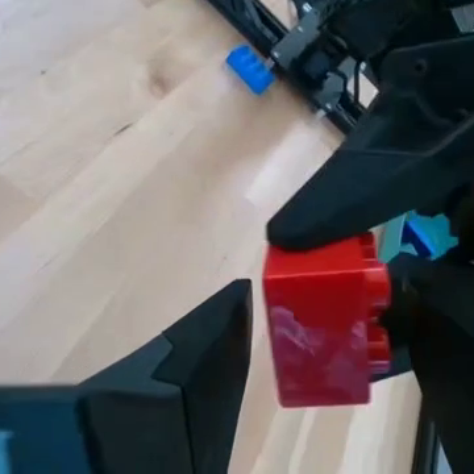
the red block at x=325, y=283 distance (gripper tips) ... 2.8 cm.
